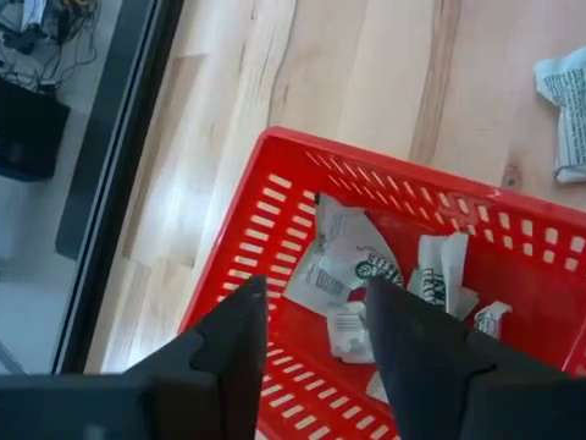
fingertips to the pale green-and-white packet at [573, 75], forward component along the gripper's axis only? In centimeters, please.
around 6.9 centimeters

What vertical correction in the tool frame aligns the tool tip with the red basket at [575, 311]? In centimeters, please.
down by 2.4 centimeters

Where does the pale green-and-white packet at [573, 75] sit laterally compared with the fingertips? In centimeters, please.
right by 10.5 centimeters

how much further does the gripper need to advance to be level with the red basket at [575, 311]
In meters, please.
around 0.028 meters

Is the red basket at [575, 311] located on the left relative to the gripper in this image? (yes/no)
no

